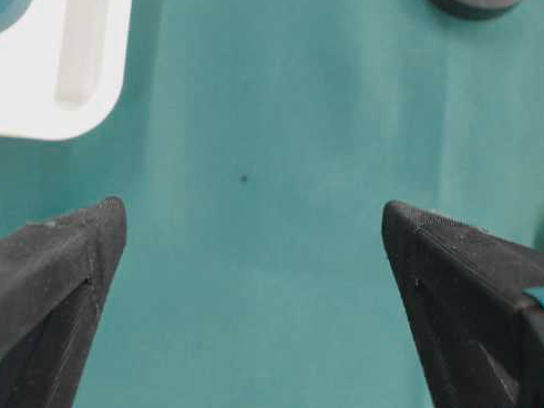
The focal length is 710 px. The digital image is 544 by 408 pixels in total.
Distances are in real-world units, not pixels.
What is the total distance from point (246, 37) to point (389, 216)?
0.802ft

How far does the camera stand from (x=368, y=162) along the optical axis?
379mm

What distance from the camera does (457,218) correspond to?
37.9 cm

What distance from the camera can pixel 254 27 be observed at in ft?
1.257

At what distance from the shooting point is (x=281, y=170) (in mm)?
375

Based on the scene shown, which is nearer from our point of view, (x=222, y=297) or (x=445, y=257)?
(x=445, y=257)

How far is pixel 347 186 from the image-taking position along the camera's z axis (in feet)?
1.236

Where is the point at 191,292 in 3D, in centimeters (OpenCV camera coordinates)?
(-4.2, 4.6, 36.5)

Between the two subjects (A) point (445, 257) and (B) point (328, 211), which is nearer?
(A) point (445, 257)

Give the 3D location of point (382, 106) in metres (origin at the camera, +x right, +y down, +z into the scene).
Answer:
(0.060, -0.053, 0.383)

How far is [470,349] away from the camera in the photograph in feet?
0.438

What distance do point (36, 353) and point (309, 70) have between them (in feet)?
0.911

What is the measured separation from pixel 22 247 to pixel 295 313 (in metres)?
0.257

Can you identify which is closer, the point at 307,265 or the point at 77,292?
the point at 77,292

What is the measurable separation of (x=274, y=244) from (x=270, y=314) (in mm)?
36

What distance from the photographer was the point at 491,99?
1.272 ft

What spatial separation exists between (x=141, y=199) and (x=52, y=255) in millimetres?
251

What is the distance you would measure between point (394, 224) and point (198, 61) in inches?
9.70

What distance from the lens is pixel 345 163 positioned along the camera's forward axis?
378 millimetres

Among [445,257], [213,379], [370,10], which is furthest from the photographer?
[370,10]

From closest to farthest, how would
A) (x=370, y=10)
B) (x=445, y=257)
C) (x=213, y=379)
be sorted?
(x=445, y=257) → (x=213, y=379) → (x=370, y=10)

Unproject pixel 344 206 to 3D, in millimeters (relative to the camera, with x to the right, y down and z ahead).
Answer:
(38, 1, 376)

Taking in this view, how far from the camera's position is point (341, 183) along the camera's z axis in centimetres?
37.7
